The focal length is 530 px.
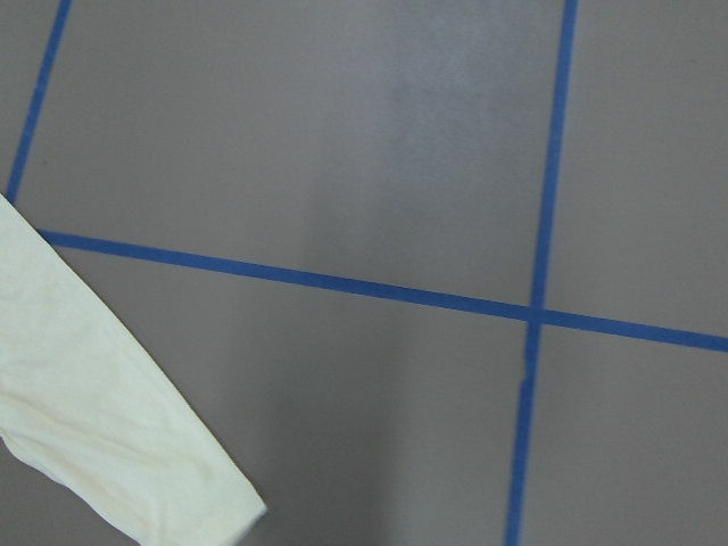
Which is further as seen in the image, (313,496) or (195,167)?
(195,167)

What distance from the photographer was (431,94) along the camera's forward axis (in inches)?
15.55

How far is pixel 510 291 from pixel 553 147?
4.37 inches

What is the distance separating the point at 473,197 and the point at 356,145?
95 millimetres

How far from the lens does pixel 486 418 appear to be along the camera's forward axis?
1.170 feet

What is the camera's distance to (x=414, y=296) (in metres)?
0.372

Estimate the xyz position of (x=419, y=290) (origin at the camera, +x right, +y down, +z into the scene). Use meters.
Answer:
(0.038, 0.014, 0.372)

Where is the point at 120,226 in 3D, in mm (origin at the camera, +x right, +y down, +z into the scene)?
(-184, -33, 394)

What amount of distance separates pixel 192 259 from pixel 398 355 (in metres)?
0.165

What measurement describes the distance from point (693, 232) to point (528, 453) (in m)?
0.192

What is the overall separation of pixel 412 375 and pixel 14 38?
41.7cm

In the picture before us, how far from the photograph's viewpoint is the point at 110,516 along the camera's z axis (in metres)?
0.360

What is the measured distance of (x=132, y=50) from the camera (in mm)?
417

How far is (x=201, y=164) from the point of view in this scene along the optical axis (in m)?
0.398

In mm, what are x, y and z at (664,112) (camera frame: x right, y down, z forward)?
(218, -116, 382)

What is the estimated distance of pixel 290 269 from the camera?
38.1 cm

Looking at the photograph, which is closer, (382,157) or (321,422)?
(321,422)

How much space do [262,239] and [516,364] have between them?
0.201 meters

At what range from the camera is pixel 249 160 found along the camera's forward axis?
1.299 feet

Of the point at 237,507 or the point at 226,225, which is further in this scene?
the point at 226,225

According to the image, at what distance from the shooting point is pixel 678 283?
362mm
